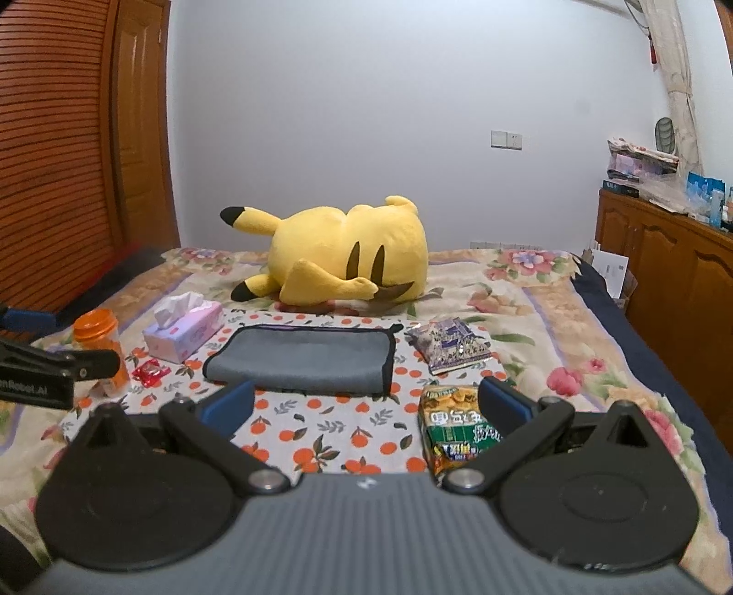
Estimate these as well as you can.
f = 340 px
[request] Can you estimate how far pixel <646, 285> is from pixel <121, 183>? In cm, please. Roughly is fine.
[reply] 214cm
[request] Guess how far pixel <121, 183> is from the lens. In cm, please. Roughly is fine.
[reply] 88cm
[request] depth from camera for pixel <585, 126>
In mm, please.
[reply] 1418mm
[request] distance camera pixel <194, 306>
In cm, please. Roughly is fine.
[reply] 62cm
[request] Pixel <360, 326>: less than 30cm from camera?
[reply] no
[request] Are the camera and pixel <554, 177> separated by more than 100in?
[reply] no
